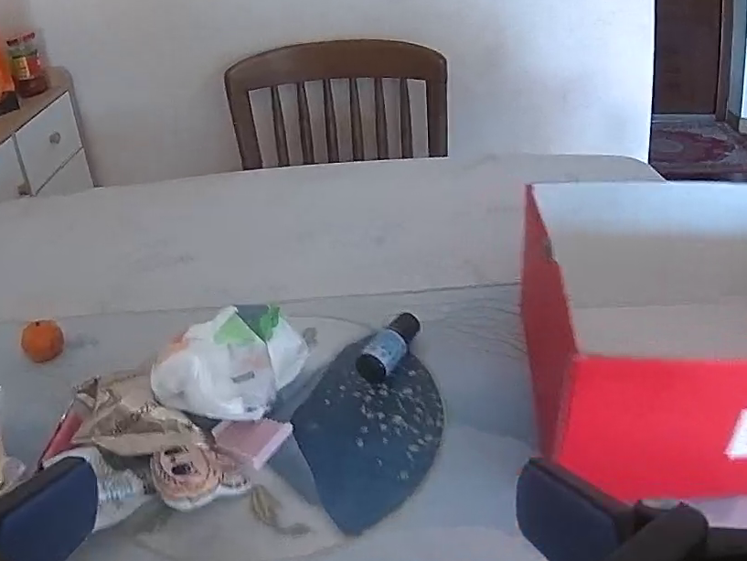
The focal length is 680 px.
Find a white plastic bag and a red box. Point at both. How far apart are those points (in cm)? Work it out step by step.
White plastic bag: pixel (225, 367), depth ≈ 43.1 cm
Red box: pixel (723, 338), depth ≈ 45.5 cm
Difference in the image plane ≈ 37.2 cm
Depth difference = 45.5 - 43.1 = 2.4 cm
Straight-line distance = sqrt(difference in the image plane^2 + depth difference^2) = sqrt(37.2^2 + 2.4^2) = 37.3 cm
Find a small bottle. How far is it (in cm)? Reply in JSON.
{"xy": [388, 346], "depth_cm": 47.4}
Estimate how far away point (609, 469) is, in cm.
34.1
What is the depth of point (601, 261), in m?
0.49
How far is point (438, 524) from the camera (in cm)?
36.8
